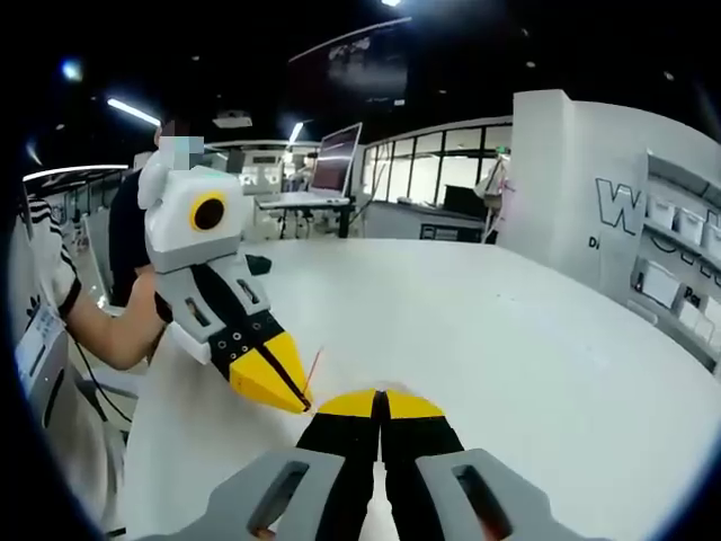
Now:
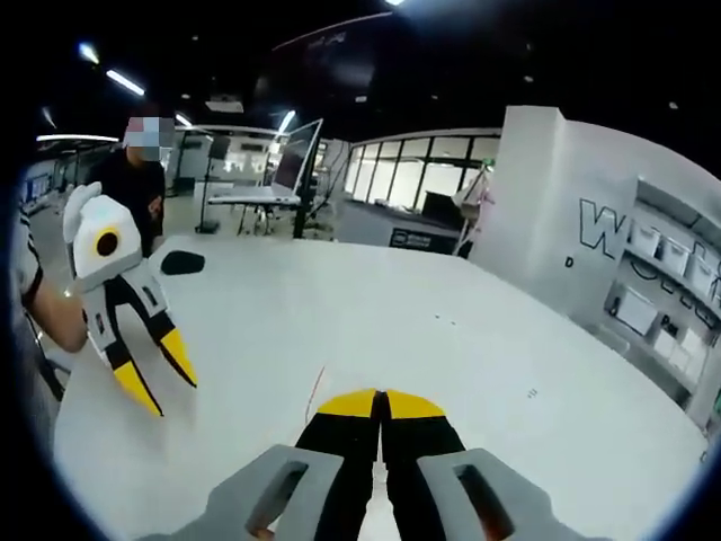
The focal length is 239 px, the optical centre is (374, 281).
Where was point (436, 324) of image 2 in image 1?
[498, 301]
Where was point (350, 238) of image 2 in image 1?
[378, 238]
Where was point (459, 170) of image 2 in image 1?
[475, 161]
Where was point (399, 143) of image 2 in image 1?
[412, 140]
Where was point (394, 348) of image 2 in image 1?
[475, 322]
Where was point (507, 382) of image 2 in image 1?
[567, 343]
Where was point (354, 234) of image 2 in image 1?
[382, 234]
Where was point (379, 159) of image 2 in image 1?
[393, 158]
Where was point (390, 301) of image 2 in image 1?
[454, 285]
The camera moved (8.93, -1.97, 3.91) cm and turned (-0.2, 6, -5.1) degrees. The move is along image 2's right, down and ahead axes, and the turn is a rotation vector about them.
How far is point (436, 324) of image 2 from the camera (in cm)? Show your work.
Match in image 1: (498, 301)
Lens distortion: too large to triangulate
Estimated depth ≈ 43.3 cm
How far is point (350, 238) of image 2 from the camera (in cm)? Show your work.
Match in image 1: (378, 238)
Lens distortion: small
Corrected for the turn = (378, 238) rotated by (0.2, -6, 5.1) degrees = (357, 236)
Disparity in x = 357 − 350 = 7 px, too small to triangulate
Estimated depth ≈ 303.6 cm
